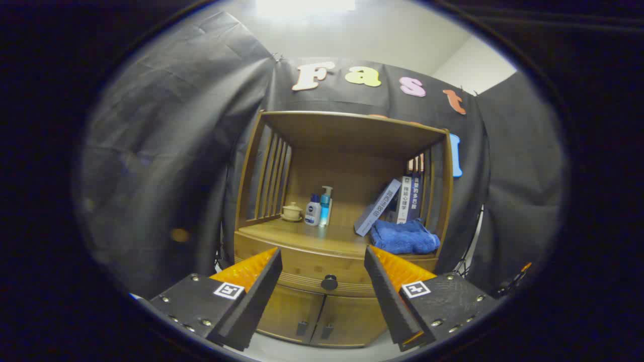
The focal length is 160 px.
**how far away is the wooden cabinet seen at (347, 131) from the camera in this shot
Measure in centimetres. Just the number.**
48.9

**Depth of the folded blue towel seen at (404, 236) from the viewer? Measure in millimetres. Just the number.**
352

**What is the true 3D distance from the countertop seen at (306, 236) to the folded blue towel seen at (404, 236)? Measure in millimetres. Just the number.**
272

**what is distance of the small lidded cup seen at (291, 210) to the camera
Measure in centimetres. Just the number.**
62.9

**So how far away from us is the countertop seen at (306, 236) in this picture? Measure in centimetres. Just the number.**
46.2

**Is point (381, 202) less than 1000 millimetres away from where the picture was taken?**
yes

